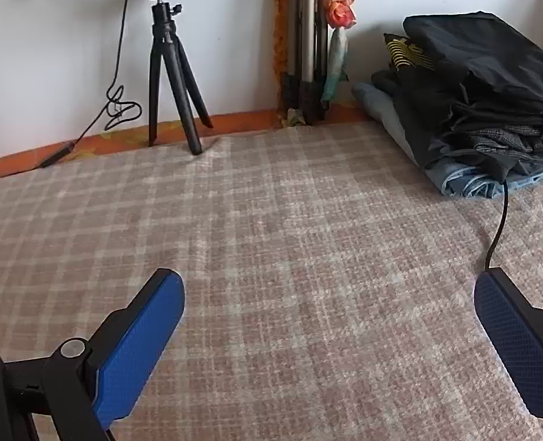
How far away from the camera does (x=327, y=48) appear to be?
461mm

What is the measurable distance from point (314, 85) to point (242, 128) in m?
0.130

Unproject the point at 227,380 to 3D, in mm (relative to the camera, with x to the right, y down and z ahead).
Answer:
(-36, 120, 251)

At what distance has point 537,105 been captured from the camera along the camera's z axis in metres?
0.280

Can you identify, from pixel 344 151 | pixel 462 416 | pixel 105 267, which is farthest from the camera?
pixel 344 151

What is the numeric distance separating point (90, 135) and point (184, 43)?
23.5cm

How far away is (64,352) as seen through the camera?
0.072 meters

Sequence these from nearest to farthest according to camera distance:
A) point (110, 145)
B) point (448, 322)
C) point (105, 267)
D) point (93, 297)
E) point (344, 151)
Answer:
point (448, 322)
point (93, 297)
point (105, 267)
point (344, 151)
point (110, 145)

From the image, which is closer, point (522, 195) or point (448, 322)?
point (448, 322)

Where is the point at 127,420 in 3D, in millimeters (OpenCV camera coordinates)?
(-112, 151, 226)

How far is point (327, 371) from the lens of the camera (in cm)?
25.0

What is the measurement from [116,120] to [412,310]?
1.742 ft

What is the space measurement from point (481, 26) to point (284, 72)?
12.16 inches

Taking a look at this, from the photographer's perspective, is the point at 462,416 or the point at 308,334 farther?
the point at 308,334

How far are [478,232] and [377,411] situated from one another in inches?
8.50

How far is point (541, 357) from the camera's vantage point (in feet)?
0.200

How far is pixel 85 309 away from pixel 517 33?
63.7 cm

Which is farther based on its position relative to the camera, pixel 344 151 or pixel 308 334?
pixel 344 151

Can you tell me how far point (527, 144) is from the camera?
34.6 cm

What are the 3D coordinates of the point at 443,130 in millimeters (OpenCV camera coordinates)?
(174, -89, 331)

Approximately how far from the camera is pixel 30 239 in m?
0.377

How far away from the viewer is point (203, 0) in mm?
449

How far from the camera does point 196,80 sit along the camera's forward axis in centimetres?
53.3
